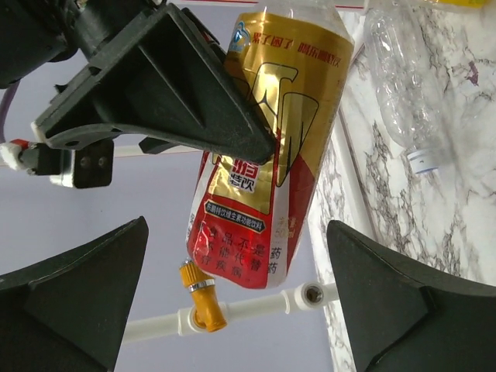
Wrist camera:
Does the white cap at (x=422, y=160) lie on the left-hand or right-hand side of the gripper? Answer: From what I can see, right.
The bottle at (x=404, y=79), left of the hand or right of it? Answer: My answer: right.
How far apart are the fingertips and the white pipe at (x=290, y=301) in centimeters? Answer: 31.5 cm.
Give the along-axis distance from the fingertip plane to the white cap at (x=422, y=160). I need it in centimeters. Answer: Approx. 16.5 cm.
What's the distance to the bottle at (x=404, y=79) from the camera position in centimeters? Answer: About 41.5 cm from the camera.
